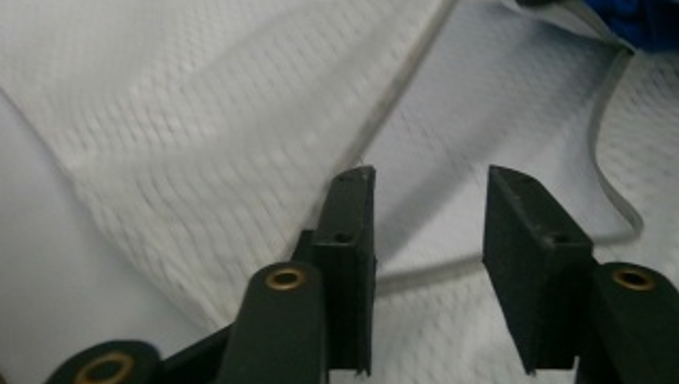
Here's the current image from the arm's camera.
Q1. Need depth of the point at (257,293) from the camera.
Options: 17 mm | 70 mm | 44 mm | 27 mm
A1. 70 mm

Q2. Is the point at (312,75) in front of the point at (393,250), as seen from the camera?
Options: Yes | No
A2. No

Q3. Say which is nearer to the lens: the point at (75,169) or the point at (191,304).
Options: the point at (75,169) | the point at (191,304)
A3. the point at (191,304)

